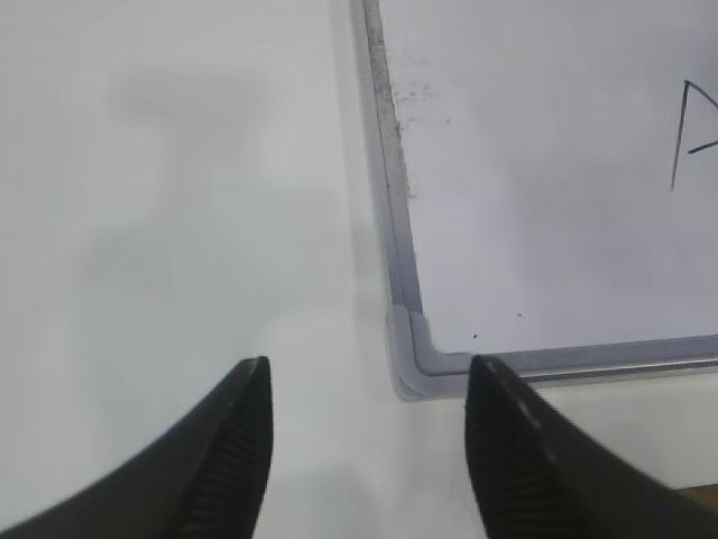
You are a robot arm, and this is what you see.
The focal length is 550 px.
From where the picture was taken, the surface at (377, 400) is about 0.278 metres away.
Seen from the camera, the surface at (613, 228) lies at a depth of 0.314 metres.
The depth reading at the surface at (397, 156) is 0.328 metres.
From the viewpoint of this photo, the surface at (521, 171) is 0.327 metres away.
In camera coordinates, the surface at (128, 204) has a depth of 0.319 metres.
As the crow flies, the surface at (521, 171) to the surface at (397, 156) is 0.073 metres.
